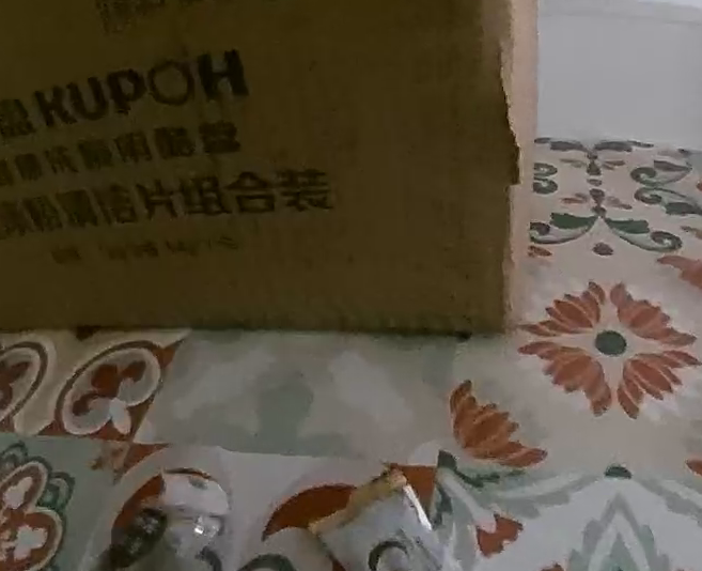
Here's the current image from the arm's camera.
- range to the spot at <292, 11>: 0.139 m
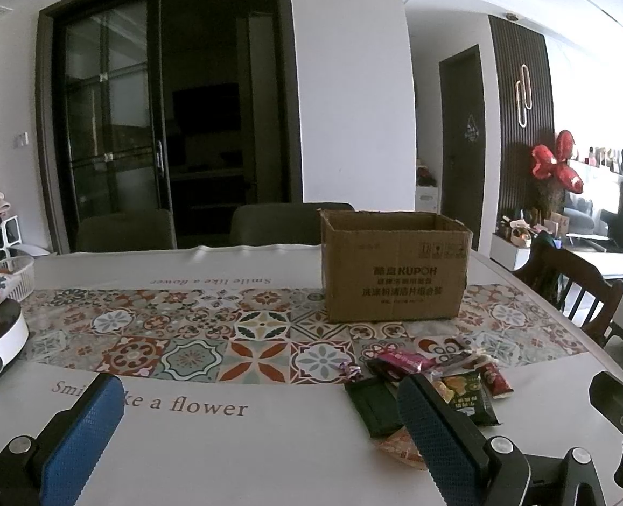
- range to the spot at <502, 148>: 2.382 m
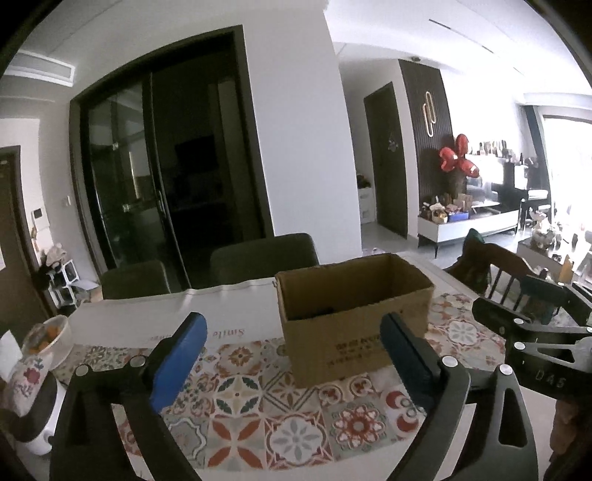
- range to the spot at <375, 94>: 2.538 m
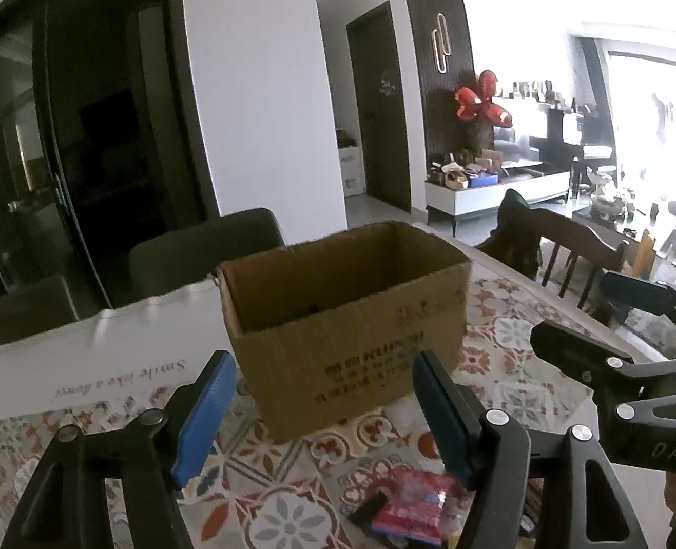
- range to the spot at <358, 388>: 0.298 m
